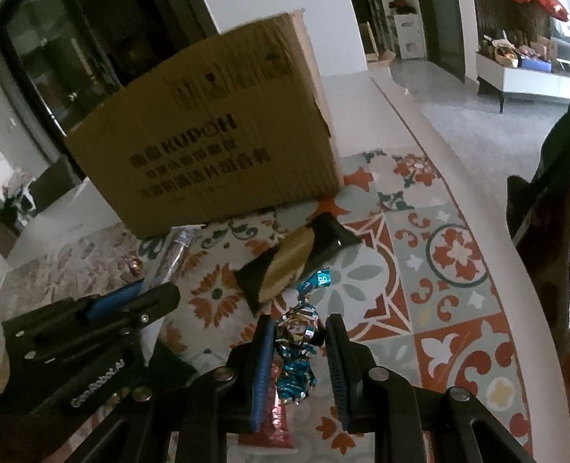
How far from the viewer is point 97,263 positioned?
0.307m

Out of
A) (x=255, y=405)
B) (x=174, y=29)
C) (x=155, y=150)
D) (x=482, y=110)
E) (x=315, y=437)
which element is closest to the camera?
(x=255, y=405)

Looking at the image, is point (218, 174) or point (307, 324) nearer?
point (307, 324)

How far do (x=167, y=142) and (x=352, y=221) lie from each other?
15.8cm

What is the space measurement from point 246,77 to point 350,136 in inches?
6.66

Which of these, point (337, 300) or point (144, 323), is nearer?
point (144, 323)

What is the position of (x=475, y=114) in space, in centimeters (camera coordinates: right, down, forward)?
(132.4, -86.0, 146.1)

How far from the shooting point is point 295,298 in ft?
0.592

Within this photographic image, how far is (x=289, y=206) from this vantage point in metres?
0.243

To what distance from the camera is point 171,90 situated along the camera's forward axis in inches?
6.35

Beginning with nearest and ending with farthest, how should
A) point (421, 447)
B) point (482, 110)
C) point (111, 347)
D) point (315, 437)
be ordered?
point (421, 447)
point (111, 347)
point (315, 437)
point (482, 110)

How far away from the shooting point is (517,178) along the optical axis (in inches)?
9.35

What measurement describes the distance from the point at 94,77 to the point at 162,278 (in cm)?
173.5

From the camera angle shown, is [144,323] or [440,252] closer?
[144,323]

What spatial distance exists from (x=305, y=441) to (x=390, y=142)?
0.902 feet

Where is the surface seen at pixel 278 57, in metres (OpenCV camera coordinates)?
(-0.006, -0.109, 0.146)

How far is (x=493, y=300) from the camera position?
0.128 meters

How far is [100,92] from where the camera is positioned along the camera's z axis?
128.1 centimetres

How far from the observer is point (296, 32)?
5.37 inches

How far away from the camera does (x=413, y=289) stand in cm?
15.5

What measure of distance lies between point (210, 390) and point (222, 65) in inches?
6.88

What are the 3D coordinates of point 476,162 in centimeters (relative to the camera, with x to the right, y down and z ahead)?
(101.8, -39.2, 117.6)

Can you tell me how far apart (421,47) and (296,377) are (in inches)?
140.24
